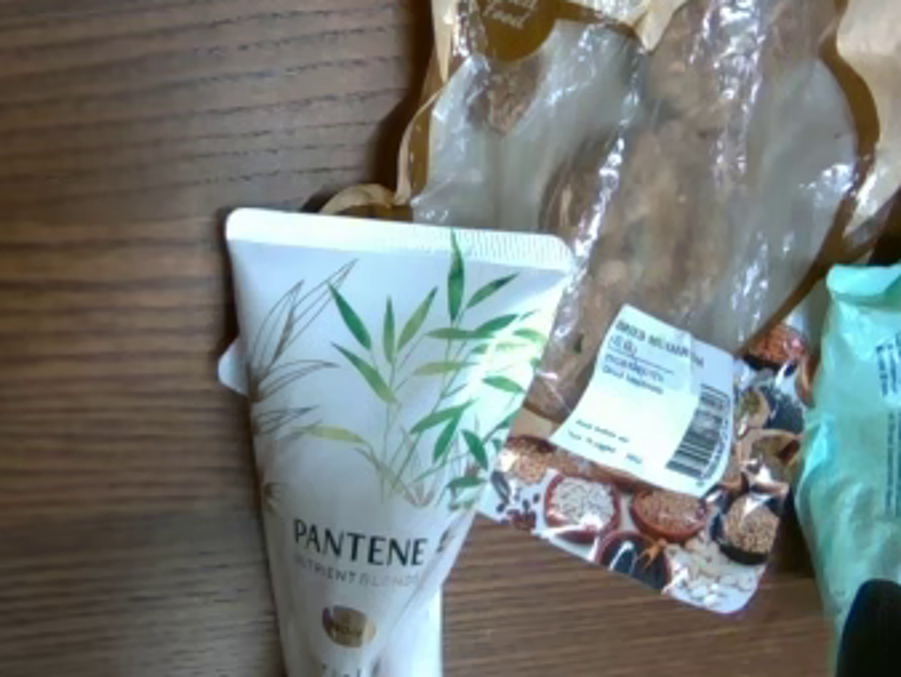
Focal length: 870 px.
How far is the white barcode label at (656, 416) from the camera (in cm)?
22.3
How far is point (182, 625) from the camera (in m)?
0.23
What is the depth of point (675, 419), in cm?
22.0
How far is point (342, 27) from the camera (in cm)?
21.3
